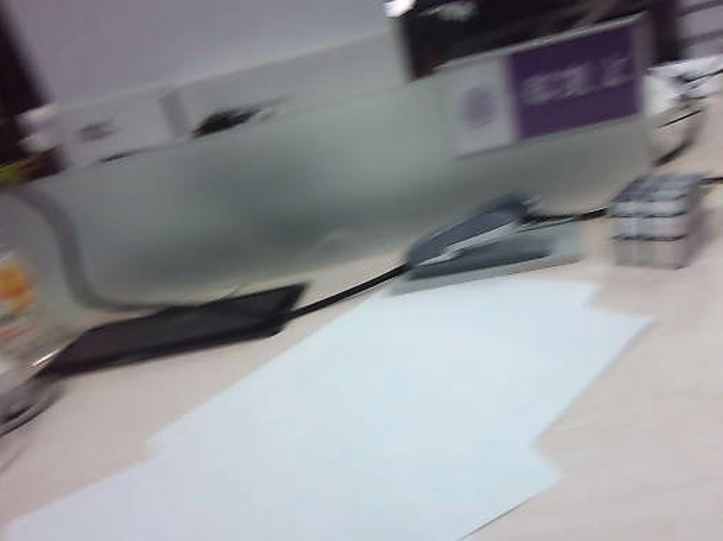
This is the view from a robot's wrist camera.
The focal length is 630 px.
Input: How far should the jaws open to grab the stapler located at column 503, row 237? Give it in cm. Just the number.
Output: 6.1
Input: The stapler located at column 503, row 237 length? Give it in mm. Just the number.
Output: 164
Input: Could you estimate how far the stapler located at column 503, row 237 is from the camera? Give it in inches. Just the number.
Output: 23.0
